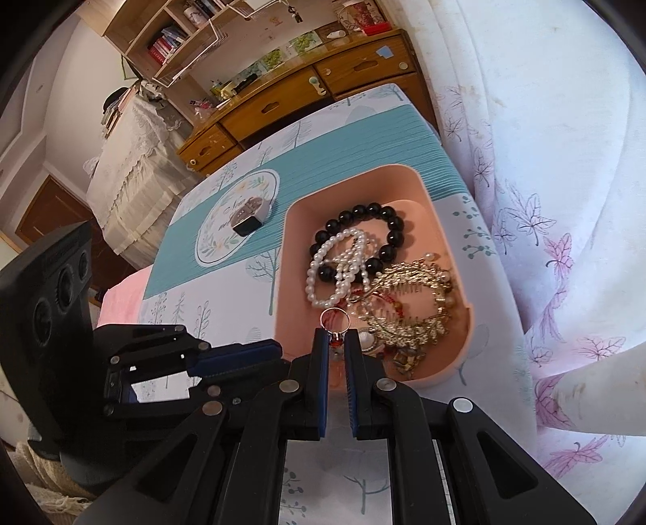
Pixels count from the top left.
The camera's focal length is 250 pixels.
**Question:** How much extra distance from the camera does the watch at pixel (250, 220) have compared with the pink box at pixel (403, 172)? Give it in mm. Number only.
**Answer:** 120

**Question:** How far does the camera sit from the wooden dresser at pixel (303, 93)? Give it in mm. Number only.
**Answer:** 770

**Question:** Say the depth of the teal-striped tablecloth at pixel (363, 137). Give it in mm. Number only.
**Answer:** 326

**Question:** Find the distance between point (272, 279) and the camera. Give it in mm. Number only.
**Answer:** 272

**Question:** How far away from the viewer does point (126, 228) sit? Give it in mm. Number only.
**Answer:** 1424

**Question:** Is point (435, 299) farther from the camera than point (313, 151), or is it the other way around?
**Answer:** point (313, 151)

**Question:** Estimate the camera's range to point (281, 401). Give it in mm. Number only.
**Answer:** 70

**Question:** Of point (299, 279) and point (192, 95), which has the smaller depth?
**Answer:** point (299, 279)

